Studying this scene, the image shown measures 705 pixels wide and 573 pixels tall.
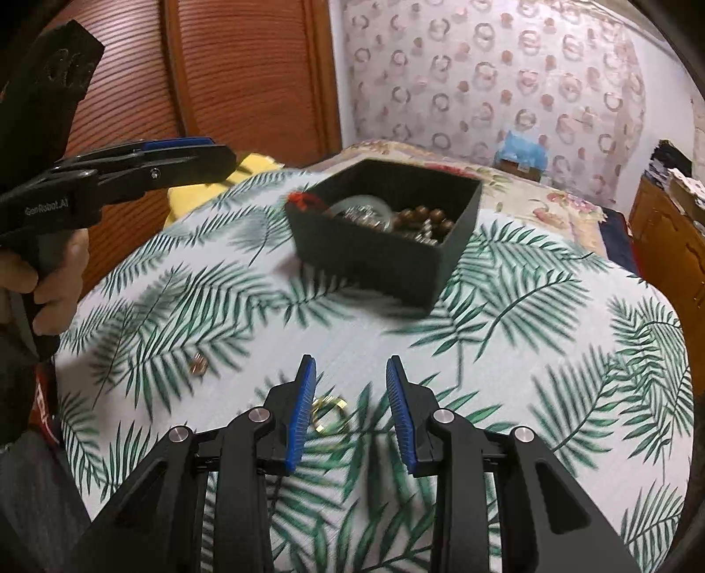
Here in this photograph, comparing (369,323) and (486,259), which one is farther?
(486,259)

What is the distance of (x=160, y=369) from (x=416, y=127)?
219.4cm

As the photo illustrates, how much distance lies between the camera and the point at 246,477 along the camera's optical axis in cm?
5.2

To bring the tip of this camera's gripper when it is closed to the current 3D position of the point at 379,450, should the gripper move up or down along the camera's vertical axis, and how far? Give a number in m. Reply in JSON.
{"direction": "down", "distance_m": 0.042}

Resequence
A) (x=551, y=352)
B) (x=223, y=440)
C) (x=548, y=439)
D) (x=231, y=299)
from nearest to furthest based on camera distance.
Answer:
(x=223, y=440), (x=548, y=439), (x=551, y=352), (x=231, y=299)

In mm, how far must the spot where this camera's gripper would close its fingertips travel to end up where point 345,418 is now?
31

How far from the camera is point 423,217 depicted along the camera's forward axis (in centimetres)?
22.3

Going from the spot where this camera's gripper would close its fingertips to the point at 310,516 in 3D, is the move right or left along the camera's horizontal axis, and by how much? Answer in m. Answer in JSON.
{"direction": "left", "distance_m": 0.021}

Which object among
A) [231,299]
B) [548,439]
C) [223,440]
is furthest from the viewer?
[231,299]

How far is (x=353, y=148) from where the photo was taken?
1.250 metres

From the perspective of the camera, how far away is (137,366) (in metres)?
0.166

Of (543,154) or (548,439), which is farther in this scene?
(543,154)

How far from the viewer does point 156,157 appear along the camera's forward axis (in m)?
0.085

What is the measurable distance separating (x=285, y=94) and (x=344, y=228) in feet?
3.780

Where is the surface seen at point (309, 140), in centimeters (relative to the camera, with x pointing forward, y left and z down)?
(116.2, 20.7, -76.5)

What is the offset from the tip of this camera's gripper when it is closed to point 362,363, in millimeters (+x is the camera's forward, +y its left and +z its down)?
(32, -6, 3)

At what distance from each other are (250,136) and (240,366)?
1.039 meters

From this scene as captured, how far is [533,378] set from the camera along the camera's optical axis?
13.7cm

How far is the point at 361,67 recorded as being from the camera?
5.186 ft

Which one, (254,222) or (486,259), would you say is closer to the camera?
(486,259)

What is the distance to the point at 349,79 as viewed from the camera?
67.16 inches

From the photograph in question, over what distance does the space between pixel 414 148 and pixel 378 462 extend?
58.74 inches

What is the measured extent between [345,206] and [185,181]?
0.161 m

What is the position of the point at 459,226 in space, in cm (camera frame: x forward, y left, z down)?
(16.6, -7.2, -4.7)

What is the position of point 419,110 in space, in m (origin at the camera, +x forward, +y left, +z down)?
(1.648, -0.512, -1.408)

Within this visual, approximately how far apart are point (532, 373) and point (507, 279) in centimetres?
8.7

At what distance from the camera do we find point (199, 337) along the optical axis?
0.185 m
